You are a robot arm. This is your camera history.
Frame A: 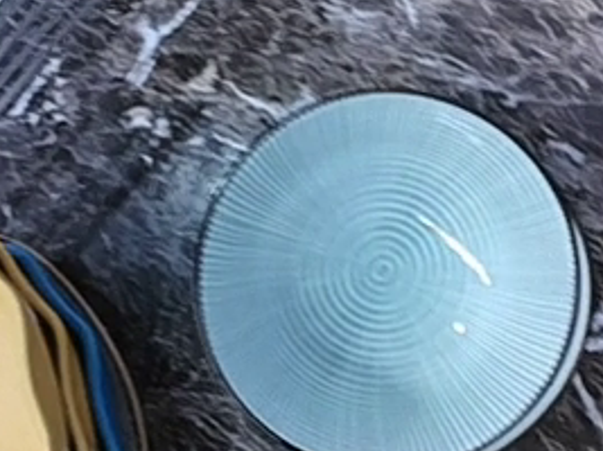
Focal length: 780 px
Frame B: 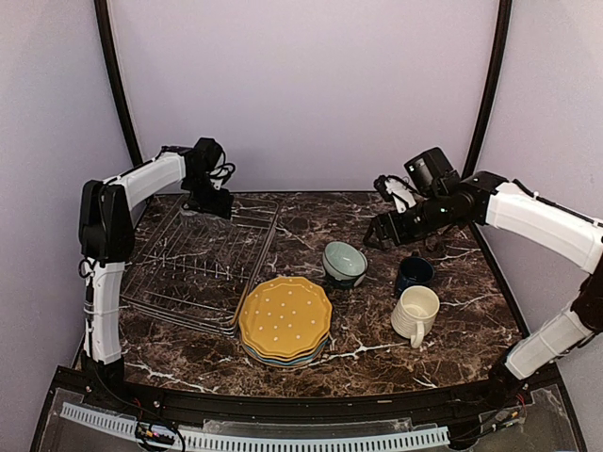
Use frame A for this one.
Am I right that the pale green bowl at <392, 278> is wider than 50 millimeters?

yes

